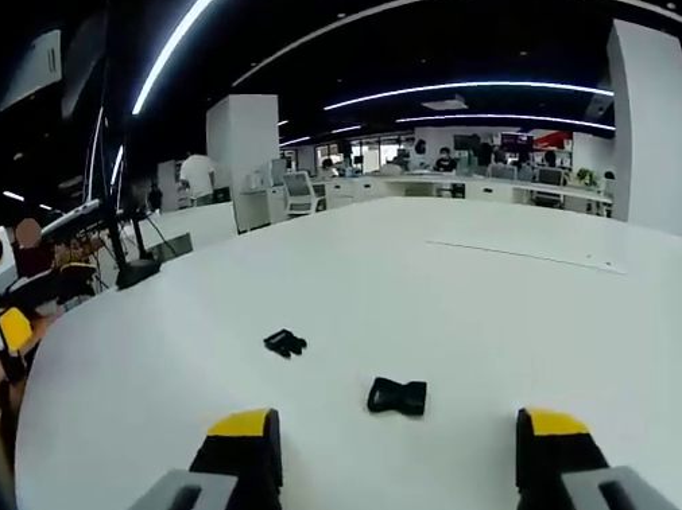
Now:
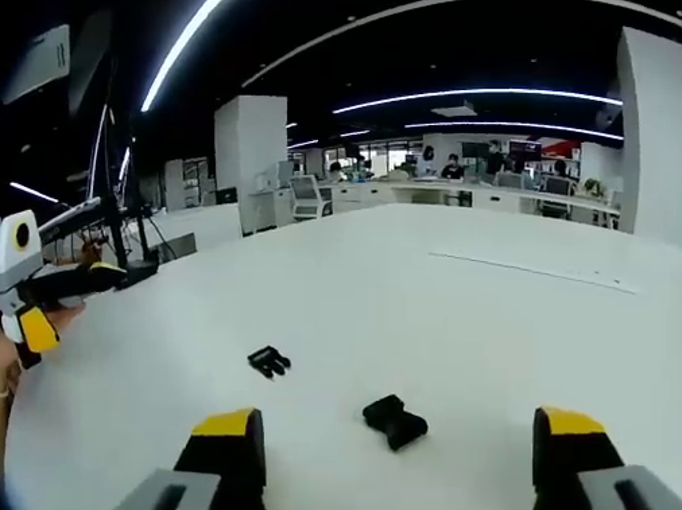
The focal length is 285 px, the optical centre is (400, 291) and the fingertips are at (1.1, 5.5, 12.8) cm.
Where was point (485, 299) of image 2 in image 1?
[482, 282]
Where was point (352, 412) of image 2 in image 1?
[363, 387]
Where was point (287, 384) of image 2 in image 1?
[303, 364]
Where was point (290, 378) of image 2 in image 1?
[306, 357]
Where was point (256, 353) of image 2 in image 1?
[272, 336]
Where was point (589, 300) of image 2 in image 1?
[581, 281]
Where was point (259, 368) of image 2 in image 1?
[276, 349]
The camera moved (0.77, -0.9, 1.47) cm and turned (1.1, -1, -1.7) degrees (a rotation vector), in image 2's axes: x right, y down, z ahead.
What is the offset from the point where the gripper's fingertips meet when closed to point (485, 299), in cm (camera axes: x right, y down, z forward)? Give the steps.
Same point in image 1: (482, 282)
Lens distortion: small
Without the rotation = (482, 282) rotated by (-1.1, 1, 1.7) degrees = (488, 290)
Shift in y = 290 - 299 = -9 px, too small to triangulate
Depth by eye ≈ 26.8 cm
Right of the camera ≈ 8.3 cm
Down from the camera ≈ 0.7 cm
From the fingertips = (right, down, depth) - fingertips = (8.3, 0.7, 26.8) - (1.1, 5.5, 12.8) = (7.2, -4.8, 14.0) cm
Between the fingers? no
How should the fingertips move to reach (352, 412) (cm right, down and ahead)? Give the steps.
Same point in image 1: (363, 387)
Lens distortion: too large to triangulate
Depth by eye ≈ 14.2 cm
Right of the camera ≈ -2.6 cm
Down from the camera ≈ 6.5 cm
From the fingertips = (right, down, depth) - fingertips = (-2.6, 6.5, 14.2) - (1.1, 5.5, 12.8) = (-3.7, 1.0, 1.4) cm
Between the fingers? maybe
